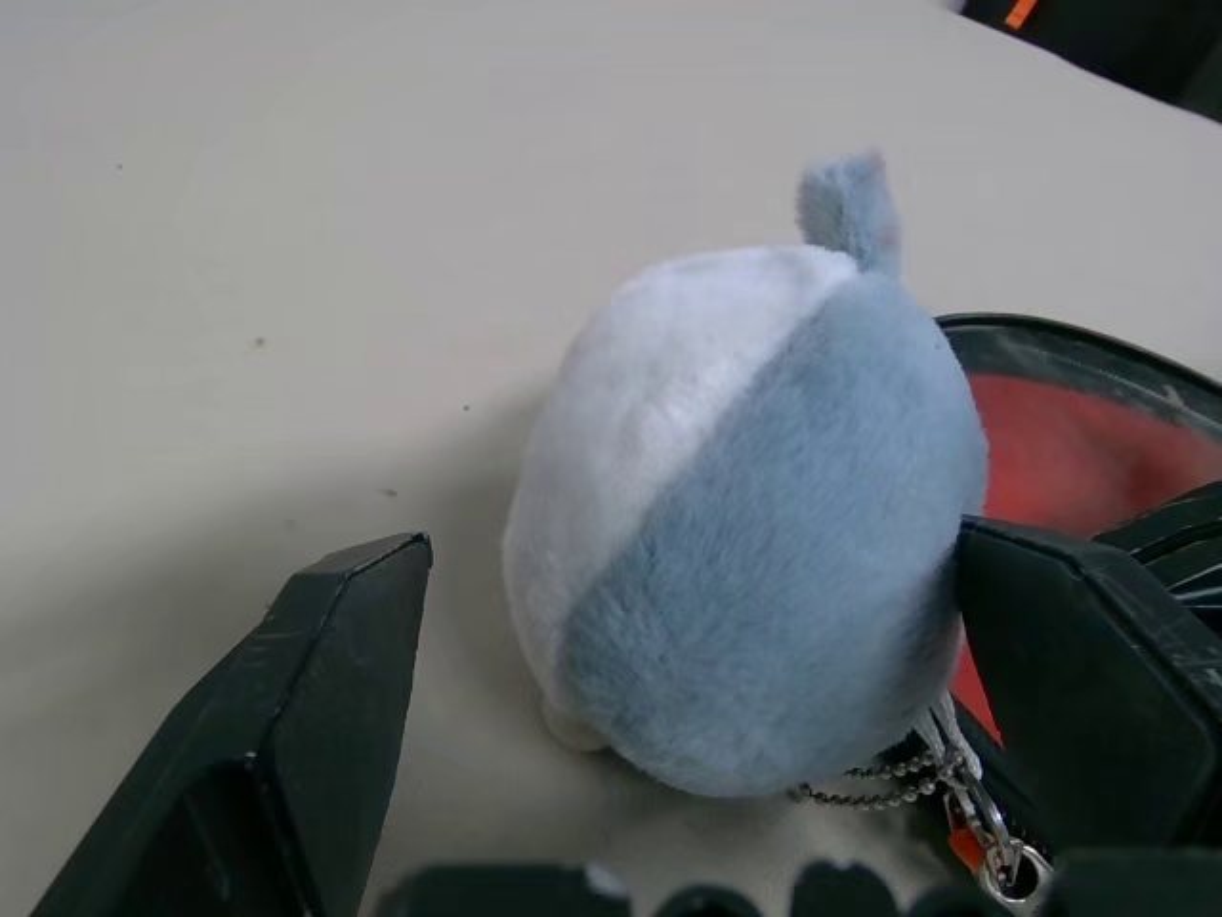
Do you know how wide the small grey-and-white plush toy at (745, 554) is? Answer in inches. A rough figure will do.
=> 3 in
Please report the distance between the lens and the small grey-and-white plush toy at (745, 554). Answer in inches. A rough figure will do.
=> 3 in
